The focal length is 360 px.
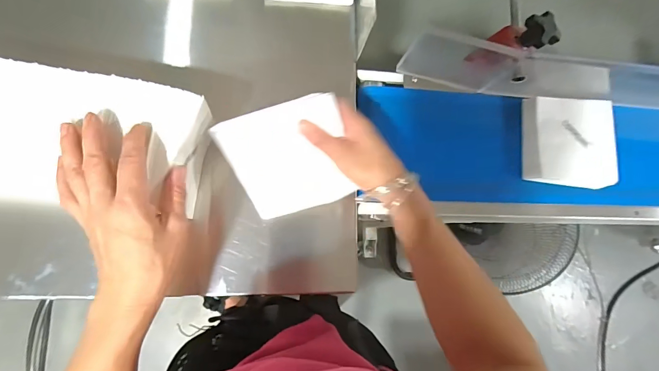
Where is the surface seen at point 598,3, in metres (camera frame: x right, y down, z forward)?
(1.255, -0.845, 1.669)

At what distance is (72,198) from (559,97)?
564 mm

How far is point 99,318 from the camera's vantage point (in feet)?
0.906

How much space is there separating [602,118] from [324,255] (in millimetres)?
701

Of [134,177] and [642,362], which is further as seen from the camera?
[642,362]

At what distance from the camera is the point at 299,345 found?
0.405m

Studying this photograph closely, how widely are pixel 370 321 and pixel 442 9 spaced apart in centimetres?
131.7

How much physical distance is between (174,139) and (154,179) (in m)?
0.040

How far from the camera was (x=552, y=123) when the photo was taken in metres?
0.499

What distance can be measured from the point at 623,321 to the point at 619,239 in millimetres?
341

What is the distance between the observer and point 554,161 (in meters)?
0.490

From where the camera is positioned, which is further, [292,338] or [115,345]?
[292,338]

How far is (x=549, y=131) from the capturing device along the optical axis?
1.634 feet

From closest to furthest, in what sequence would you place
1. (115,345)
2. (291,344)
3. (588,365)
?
1. (115,345)
2. (291,344)
3. (588,365)

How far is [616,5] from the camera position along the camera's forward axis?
5.436 feet

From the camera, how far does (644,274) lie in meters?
1.484

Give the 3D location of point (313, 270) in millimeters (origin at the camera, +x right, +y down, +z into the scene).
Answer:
(-46, 236, 996)

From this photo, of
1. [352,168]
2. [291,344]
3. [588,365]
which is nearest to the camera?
[352,168]

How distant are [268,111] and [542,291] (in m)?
1.474

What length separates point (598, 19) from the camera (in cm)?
170.8

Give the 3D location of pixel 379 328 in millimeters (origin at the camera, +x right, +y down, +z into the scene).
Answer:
(179, 509, 1273)

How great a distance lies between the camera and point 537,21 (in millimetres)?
428

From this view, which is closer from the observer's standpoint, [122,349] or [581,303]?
[122,349]
